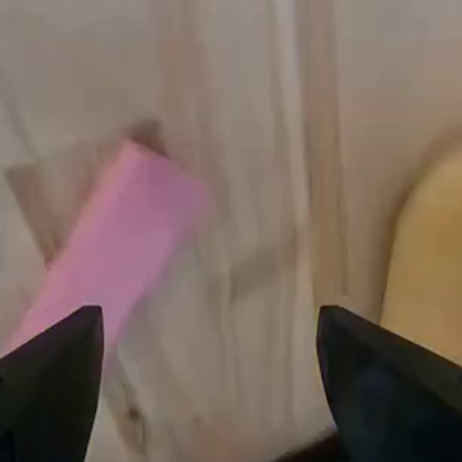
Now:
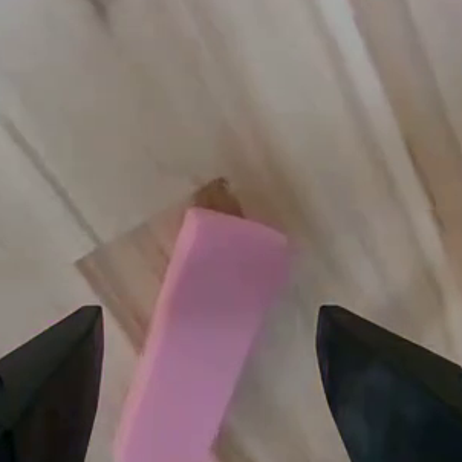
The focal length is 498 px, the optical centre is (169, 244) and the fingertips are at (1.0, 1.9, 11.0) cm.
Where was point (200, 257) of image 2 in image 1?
[130, 189]
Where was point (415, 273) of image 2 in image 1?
[284, 229]
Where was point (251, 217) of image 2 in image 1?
[174, 160]
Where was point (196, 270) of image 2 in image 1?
[124, 200]
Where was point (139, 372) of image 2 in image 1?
[48, 286]
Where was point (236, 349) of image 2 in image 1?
[141, 275]
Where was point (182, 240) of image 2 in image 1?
[116, 171]
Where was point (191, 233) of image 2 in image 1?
[127, 167]
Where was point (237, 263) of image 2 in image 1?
[162, 199]
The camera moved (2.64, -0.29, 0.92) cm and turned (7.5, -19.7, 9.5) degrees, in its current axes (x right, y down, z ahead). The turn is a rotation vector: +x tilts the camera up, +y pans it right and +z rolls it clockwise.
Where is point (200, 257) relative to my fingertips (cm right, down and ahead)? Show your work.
In image 1: (130, 189)
Lens distortion: small
With the camera's turn undone = (130, 189) rotated by (-7.5, 19.7, -9.5) degrees = (300, 247)
Shift in x = 300 − 200 = 100 px
Pixels from centre = 300 − 169 = 131 px
Depth = (focal length × move right − pixels from centre × move ahead) / shift = (498 × 2.64 − 131 × 0.92) / 100 = (1314.72 − 120.52) / 100 = 1194.2 / 100 = 11.9 cm
Right of the camera = (x − centre x) × depth / focal length = (200 − 169) × 11.9 / 498 = 0.7 cm
Down from the camera = (y − centre y) × depth / focal length = (257 − 244) × 11.9 / 498 = 0.3 cm
From the fingertips = (right, down, depth) − fingertips = (0.7, 0.3, 11.9) − (1.0, 1.9, 11.0) = (-0.3, -1.6, 0.9) cm
Between the fingers? maybe
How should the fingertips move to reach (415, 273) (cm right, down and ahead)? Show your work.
In image 1: (284, 229)
Lens distortion: small
With the camera's turn undone = (284, 229) rotated by (-7.5, 19.7, -9.5) degrees = (489, 260)
Shift in x = 489 − 415 = 74 px
Pixels from centre = 489 − 169 = 320 px
Depth = (focal length × move right − pixels from centre × move ahead) / shift = (498 × 2.64 − 320 × 0.92) / 74 = (1314.72 − 294.4) / 74 = 1020.32 / 74 = 13.8 cm
Right of the camera = (x − centre x) × depth / focal length = (415 − 169) × 13.8 / 498 = 6.8 cm
Down from the camera = (y − centre y) × depth / focal length = (273 − 244) × 13.8 / 498 = 0.8 cm
From the fingertips = (right, down, depth) − fingertips = (6.8, 0.8, 13.8) − (1.0, 1.9, 11.0) = (5.8, -1.1, 2.8) cm
Between the fingers? no
